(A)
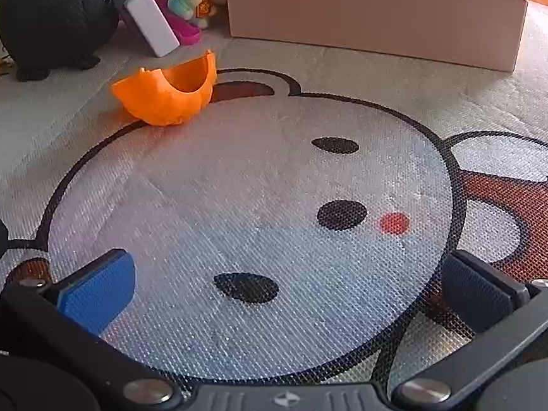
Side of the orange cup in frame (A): left.
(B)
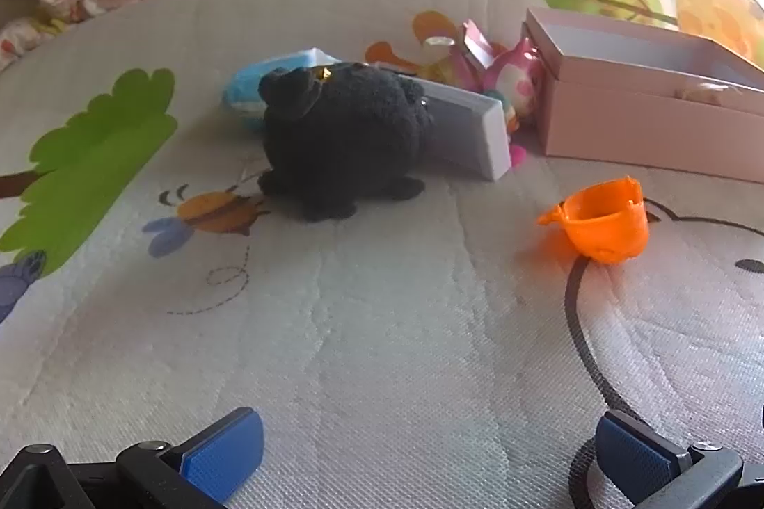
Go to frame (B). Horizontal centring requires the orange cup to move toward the left.
